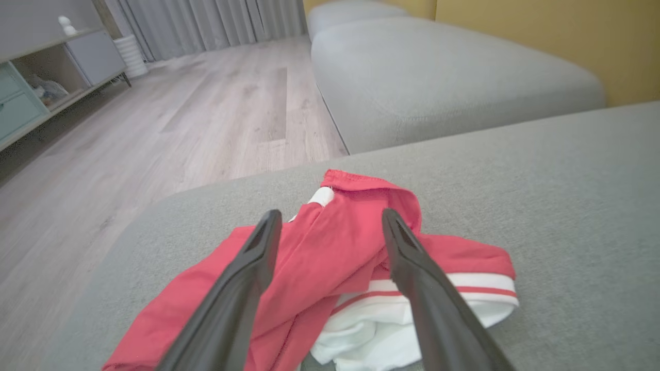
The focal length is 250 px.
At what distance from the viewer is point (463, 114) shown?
513 mm

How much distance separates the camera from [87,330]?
215 millimetres

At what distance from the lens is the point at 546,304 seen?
0.558ft

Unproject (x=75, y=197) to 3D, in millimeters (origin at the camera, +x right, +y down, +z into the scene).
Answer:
(-1088, 0, 1025)

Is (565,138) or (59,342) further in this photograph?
(565,138)

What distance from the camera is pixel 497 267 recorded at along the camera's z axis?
160 mm

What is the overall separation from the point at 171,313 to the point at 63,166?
171.0 centimetres

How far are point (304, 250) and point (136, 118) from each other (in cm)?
201.2

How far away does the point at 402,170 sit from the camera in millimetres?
311

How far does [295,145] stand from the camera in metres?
1.113

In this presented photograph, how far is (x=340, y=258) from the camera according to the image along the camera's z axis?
0.159 meters

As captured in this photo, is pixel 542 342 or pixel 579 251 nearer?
pixel 542 342

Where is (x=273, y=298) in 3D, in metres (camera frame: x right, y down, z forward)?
(-0.033, 0.058, 0.145)

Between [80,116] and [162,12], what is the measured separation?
1719 mm

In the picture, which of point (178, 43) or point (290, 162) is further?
point (178, 43)

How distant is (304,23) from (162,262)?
348.0cm

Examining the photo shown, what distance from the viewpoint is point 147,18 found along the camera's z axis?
2.715 m

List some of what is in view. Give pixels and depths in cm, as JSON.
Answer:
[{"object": "wooden floor", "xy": [180, 128], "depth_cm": 140.4}]
